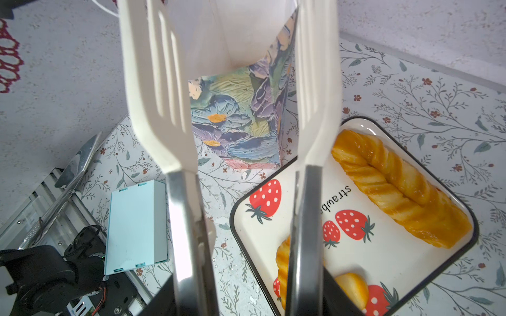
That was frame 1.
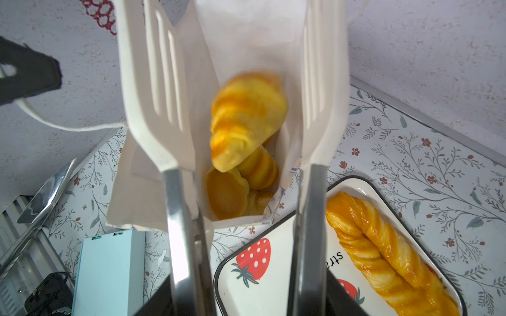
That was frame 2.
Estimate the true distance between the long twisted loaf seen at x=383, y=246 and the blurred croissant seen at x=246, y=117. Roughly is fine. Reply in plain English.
It's about 0.33 metres.
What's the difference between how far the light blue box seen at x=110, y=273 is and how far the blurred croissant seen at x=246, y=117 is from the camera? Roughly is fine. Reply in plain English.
Depth difference is 0.17 metres.
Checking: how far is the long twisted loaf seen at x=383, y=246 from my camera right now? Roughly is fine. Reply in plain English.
Depth: 0.30 metres.
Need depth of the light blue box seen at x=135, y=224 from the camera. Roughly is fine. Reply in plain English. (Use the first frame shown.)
Its depth is about 0.35 metres.
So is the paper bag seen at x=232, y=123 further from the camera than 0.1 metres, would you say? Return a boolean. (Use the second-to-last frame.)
True
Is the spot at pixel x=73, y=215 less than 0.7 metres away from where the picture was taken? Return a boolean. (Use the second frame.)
True
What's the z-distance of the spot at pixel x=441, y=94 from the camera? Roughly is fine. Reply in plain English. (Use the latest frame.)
Depth: 0.37 metres.
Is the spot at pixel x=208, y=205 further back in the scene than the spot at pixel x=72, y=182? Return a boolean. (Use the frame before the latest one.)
False
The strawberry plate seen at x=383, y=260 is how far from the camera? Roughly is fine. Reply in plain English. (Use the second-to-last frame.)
Its depth is about 0.30 metres.
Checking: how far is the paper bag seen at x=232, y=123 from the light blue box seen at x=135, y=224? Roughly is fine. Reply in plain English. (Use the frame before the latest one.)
Roughly 0.30 metres in a straight line.
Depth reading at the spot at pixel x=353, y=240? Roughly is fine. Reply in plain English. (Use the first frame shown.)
Roughly 0.31 metres from the viewpoint.
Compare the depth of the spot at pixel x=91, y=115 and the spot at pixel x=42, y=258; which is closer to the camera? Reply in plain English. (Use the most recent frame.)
Should be the spot at pixel x=42, y=258.
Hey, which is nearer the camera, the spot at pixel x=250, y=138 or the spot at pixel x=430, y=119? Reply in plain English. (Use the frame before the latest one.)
the spot at pixel x=250, y=138
